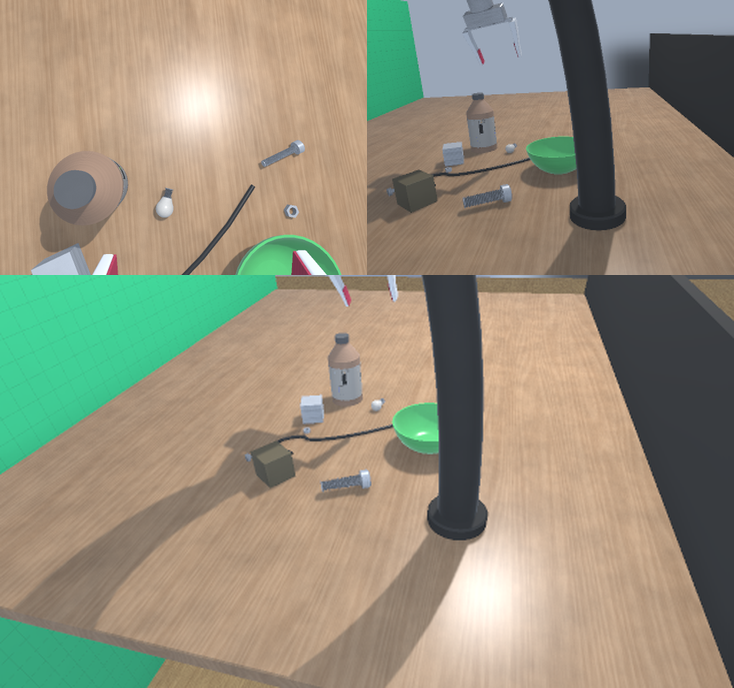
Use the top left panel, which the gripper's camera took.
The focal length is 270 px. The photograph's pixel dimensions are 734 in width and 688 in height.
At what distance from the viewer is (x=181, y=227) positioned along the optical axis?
14.28 inches

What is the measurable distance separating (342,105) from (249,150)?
0.170 meters

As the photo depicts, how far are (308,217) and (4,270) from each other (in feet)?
1.318

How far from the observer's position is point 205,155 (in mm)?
382

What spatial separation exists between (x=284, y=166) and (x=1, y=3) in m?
0.461

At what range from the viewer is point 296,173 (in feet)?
1.306

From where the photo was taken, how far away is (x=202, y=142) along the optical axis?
384 mm

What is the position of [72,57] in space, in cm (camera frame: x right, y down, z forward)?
(-15.5, -11.2, 37.5)

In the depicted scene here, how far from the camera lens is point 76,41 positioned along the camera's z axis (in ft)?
1.242

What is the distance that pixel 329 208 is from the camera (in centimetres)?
39.8

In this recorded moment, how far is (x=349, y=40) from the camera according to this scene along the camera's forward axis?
446 mm

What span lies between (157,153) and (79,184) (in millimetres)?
168

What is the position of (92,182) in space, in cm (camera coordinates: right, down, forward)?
(-7.2, 3.6, 21.4)

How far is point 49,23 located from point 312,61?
1.300 feet

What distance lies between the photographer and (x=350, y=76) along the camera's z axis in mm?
436

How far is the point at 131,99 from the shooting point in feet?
1.241

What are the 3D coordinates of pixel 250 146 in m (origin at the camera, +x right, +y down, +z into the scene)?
(0.097, 0.013, 0.394)

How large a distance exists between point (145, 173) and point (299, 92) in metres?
0.262
